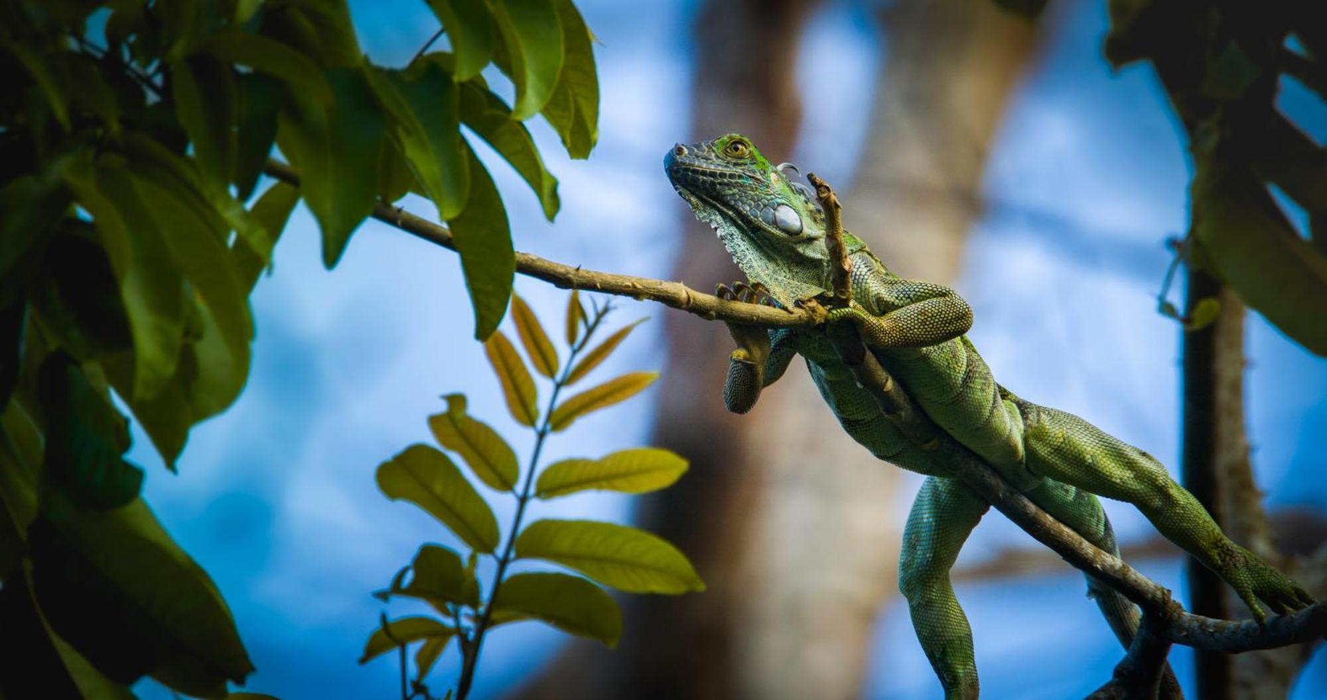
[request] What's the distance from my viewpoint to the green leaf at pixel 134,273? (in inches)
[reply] Its depth is about 19.8 in.
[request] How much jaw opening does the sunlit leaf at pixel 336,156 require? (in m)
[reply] About 0.036 m across.
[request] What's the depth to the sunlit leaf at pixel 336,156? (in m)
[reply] It's roughly 0.542 m from the lens.
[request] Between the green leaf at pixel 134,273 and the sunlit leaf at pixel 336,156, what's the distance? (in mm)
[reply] It's about 87 mm.
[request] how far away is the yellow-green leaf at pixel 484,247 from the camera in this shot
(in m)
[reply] I'd estimate 0.591 m.
